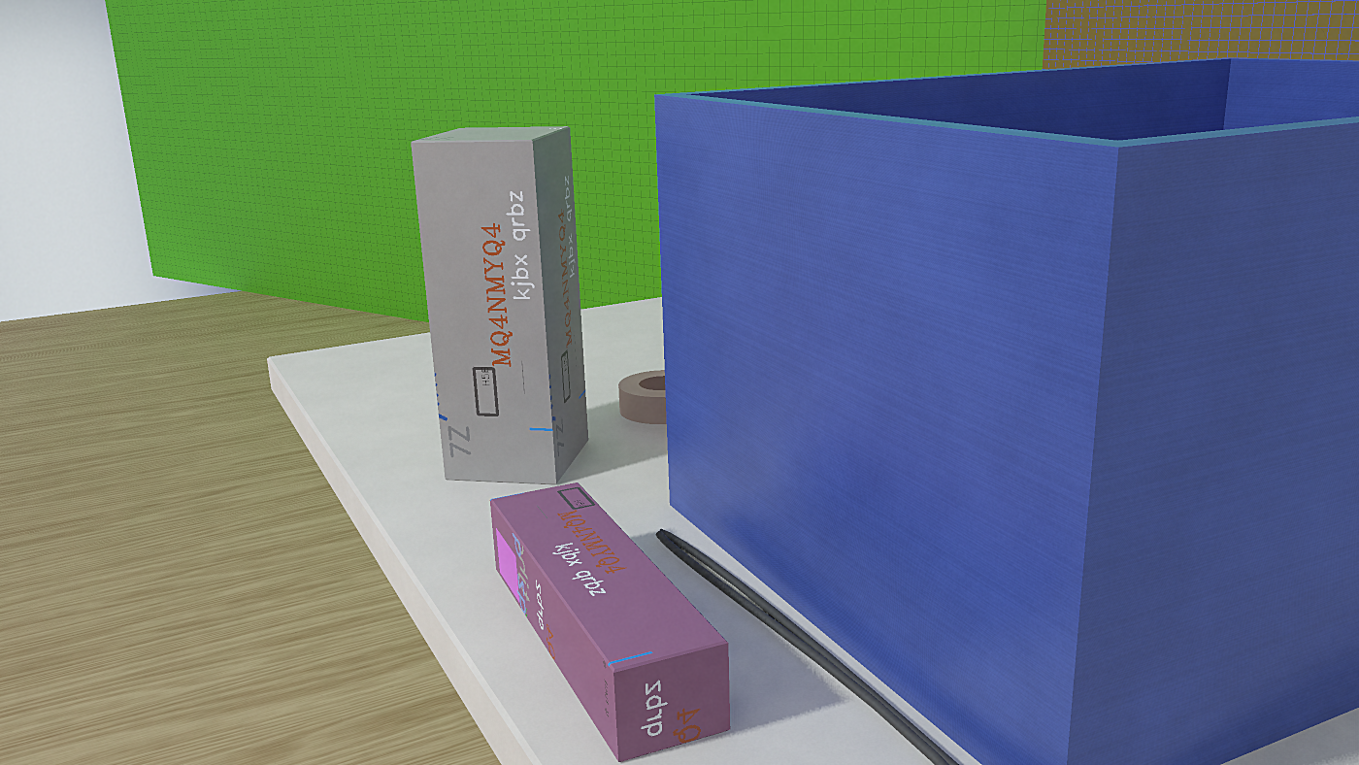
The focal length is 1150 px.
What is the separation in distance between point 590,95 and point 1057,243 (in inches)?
127.58

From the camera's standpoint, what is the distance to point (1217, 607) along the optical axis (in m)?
0.380

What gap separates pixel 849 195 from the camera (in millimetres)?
427

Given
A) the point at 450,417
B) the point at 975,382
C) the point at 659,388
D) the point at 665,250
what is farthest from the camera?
the point at 659,388

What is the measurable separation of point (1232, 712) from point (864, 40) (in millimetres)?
2713

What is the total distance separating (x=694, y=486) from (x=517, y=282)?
5.88 inches

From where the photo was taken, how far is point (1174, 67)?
2.280ft

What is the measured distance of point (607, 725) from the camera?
42.2cm

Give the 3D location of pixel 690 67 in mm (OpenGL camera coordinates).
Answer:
(31, 883, -3224)

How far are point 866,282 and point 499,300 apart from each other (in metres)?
0.270

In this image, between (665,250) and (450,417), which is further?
(450,417)

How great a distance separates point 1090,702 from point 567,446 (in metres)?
0.382

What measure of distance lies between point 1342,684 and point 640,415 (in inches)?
17.34

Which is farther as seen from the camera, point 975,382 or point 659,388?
point 659,388

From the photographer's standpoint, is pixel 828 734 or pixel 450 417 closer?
pixel 828 734

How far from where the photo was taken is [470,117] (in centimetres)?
374.6

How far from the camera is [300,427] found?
832 mm

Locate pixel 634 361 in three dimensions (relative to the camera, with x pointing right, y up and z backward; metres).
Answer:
(-0.035, 0.016, -0.897)

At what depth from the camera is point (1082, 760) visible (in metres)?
0.371

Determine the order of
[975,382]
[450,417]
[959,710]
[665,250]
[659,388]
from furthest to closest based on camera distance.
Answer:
[659,388] → [450,417] → [665,250] → [959,710] → [975,382]

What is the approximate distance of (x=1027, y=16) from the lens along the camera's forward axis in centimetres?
267.3

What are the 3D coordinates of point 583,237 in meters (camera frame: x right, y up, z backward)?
(-0.300, 0.456, -3.611)

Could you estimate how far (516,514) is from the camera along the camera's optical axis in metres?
0.535
